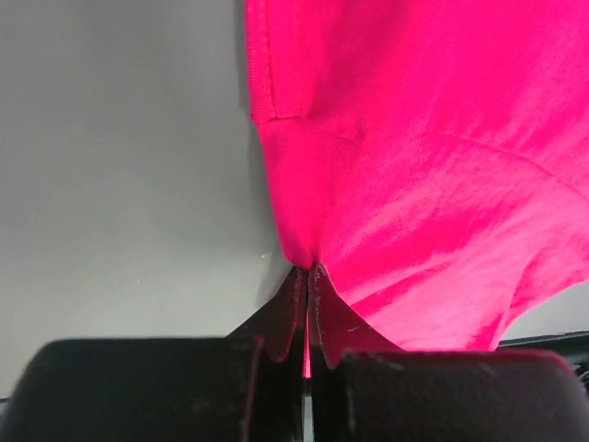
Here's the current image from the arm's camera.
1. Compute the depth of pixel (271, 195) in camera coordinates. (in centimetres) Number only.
13.2
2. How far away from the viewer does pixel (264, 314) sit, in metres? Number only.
0.094
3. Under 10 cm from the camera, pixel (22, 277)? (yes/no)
No
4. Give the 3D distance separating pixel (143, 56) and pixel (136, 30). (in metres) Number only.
0.006
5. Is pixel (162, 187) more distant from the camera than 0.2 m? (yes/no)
No
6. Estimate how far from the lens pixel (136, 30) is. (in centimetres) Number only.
9.4
